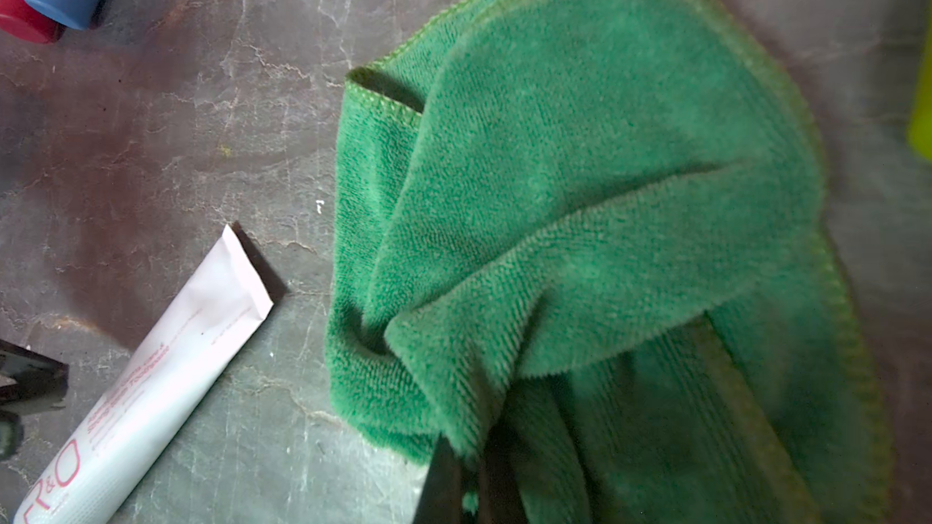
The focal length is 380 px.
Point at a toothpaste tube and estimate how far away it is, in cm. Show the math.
Pixel: (219, 307)
Edge pixels: (104, 393), (169, 441)
Size in pixels = √((169 - 104)² + (441 - 393)²) = 81 px
Real size ≈ 3.2 cm
Distance from the camera = focal length · real size / size in pixels = 380 · 3.2 / 81 = 15.0 cm
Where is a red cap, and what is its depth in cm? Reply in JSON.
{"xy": [41, 34], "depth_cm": 26.8}
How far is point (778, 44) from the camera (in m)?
0.096
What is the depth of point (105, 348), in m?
0.203
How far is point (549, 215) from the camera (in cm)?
10.4
